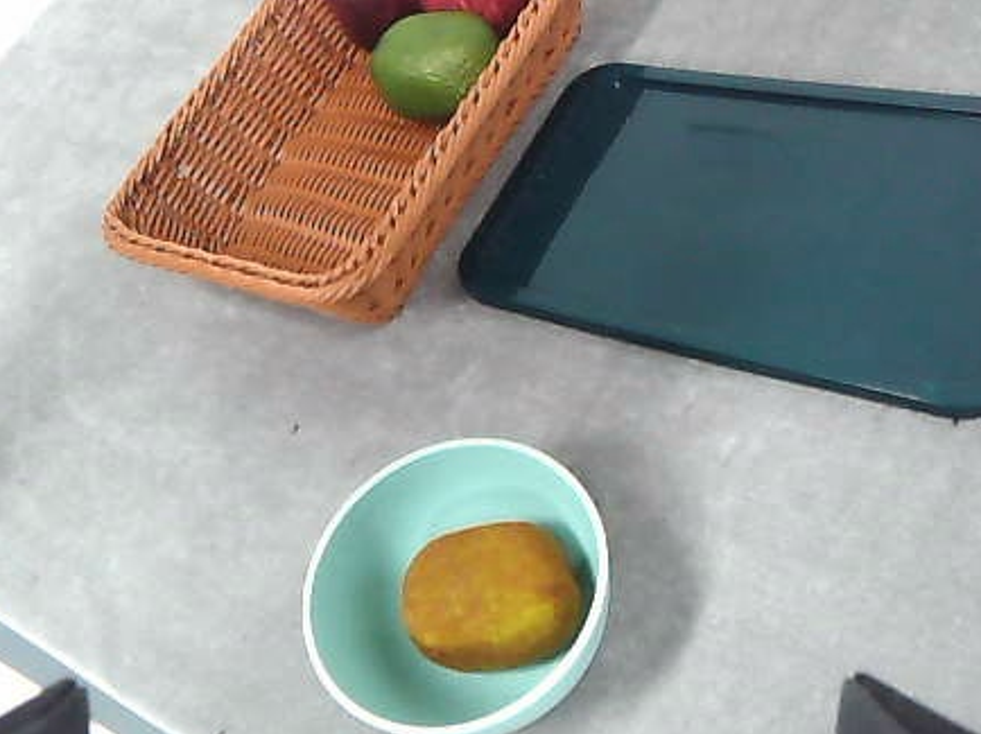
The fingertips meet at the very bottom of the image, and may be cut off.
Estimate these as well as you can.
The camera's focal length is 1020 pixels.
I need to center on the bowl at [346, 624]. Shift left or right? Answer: From what I can see, left.
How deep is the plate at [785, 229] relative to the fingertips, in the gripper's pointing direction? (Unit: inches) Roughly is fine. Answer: Close to 15 in.
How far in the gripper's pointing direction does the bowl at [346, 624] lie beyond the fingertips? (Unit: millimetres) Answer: Looks like 250 mm.
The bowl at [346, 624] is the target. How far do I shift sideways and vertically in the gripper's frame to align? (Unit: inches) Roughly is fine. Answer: It's 2 in left and 5 in down.
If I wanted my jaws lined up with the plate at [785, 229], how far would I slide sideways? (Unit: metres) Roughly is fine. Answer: 0.15 m right, more or less.
